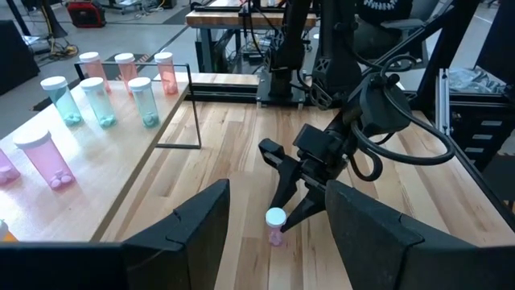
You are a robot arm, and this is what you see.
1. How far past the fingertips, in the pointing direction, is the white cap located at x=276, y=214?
0.195 m ahead.
